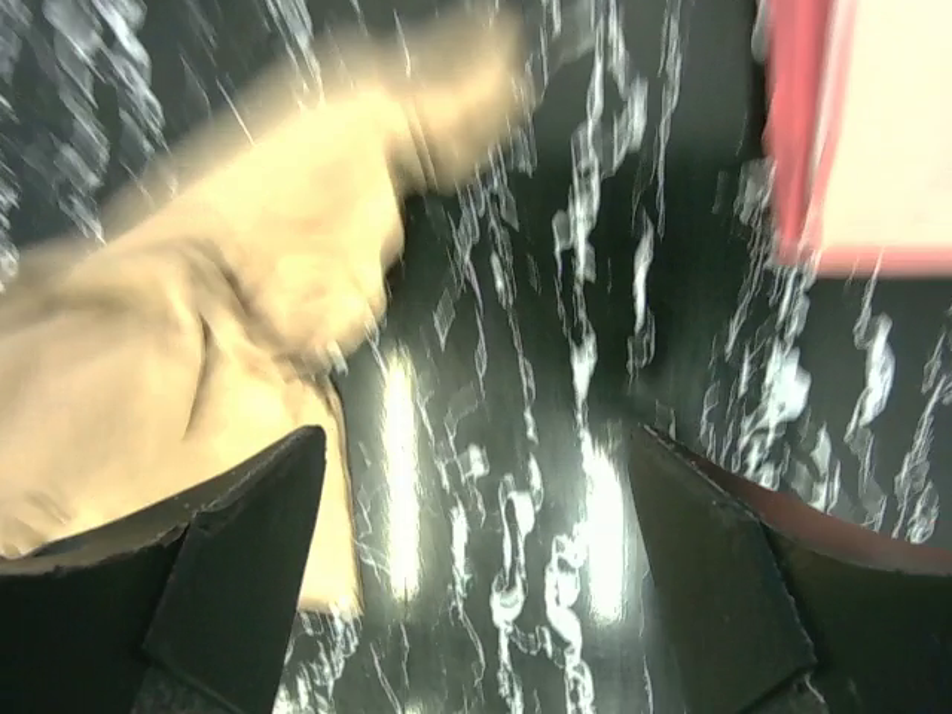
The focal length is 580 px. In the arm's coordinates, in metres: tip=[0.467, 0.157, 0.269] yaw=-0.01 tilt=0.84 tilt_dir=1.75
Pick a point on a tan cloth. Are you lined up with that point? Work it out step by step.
Tan cloth: at (164, 353)
Going straight down, the gripper lands at: (557, 372)
Offset right in the picture ≈ -0.281 m
Offset up in the picture ≈ 0.015 m
Picture right, in the arm's axes = (cos(yaw), sin(yaw)) = (cos(-0.01), sin(-0.01)) = (1.000, -0.010)
Picture up, in the arm's axes = (-sin(yaw), cos(yaw)) = (0.010, 1.000)
Move = offset right * picture right + offset up * picture up = -0.281 * (1.000, -0.010) + 0.015 * (0.010, 1.000) = (-0.281, 0.018) m
New position = tip + move = (0.467, 0.157) + (-0.281, 0.018) = (0.186, 0.175) m
Distance to move = sqrt((-0.281)^2 + 0.018^2) = 0.282 m
Lined up (within 0.02 m)? 0.282 >= 0.02, so no
